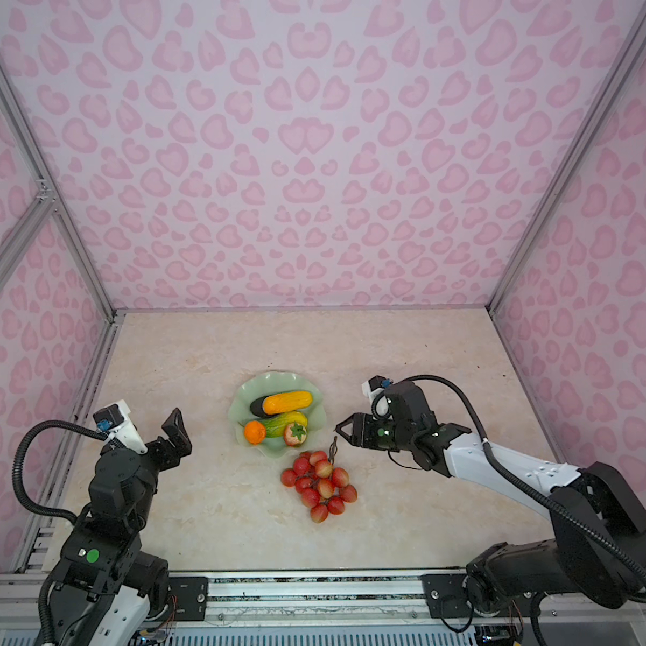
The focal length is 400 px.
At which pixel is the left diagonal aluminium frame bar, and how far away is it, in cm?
(43, 204), 90.4 cm
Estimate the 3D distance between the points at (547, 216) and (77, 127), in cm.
111.6
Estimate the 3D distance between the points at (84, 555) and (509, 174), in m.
1.12
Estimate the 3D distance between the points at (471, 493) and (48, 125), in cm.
120.9
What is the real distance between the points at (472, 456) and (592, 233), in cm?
65.0
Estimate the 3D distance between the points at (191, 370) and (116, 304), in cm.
37.4
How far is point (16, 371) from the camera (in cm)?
87.3
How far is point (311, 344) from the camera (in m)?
1.15
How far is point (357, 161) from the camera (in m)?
0.94
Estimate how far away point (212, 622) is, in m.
0.73
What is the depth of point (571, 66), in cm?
78.8
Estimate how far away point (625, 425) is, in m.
0.82
